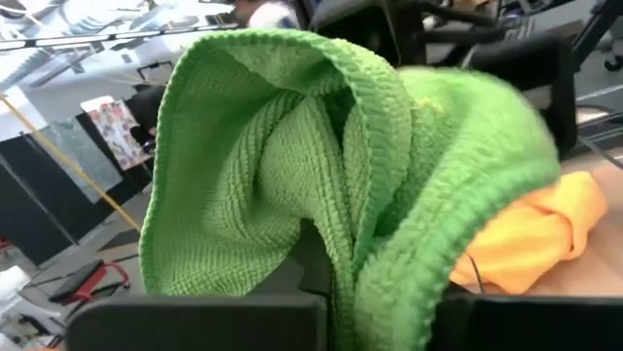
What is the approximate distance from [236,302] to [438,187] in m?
0.056

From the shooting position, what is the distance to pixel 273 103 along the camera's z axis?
0.111m

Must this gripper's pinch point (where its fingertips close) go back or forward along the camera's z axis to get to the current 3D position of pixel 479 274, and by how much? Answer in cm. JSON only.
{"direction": "forward", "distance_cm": 24.5}

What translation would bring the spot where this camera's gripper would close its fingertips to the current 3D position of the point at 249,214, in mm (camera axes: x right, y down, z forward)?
(-33, -6, 4)

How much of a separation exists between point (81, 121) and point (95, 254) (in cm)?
246.2

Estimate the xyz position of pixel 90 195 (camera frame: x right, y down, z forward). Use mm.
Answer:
(-3332, 253, 4647)

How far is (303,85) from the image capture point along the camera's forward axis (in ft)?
0.327

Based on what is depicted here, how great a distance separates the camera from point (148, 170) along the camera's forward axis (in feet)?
17.939

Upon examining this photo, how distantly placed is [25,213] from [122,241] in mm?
1240

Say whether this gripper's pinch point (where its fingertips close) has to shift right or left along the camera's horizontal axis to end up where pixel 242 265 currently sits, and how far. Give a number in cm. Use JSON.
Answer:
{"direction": "left", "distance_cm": 3.5}

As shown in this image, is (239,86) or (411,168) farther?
(239,86)

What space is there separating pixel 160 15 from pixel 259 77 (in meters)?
5.945

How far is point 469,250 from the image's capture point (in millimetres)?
380

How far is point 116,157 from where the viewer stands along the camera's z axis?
516.8 centimetres

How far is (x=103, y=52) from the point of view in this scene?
4.742 metres

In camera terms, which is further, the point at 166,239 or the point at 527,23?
the point at 527,23

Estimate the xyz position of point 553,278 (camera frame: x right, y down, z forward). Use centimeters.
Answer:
(25.6, 10.7, 33.4)

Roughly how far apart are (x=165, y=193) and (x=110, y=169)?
595.7cm

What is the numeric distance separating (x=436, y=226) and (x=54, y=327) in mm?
3091

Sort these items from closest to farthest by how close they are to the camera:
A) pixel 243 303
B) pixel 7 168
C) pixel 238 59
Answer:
pixel 243 303 → pixel 238 59 → pixel 7 168

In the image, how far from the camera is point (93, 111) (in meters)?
4.860

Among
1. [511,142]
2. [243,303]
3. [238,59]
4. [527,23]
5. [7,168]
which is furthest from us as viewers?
[7,168]

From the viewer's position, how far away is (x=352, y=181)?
87mm

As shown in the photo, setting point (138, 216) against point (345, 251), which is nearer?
point (345, 251)

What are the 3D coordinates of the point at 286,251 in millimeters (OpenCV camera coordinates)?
(-9, 25, 110)

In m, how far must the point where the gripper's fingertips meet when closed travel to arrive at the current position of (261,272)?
0.031

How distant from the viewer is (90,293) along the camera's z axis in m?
2.380
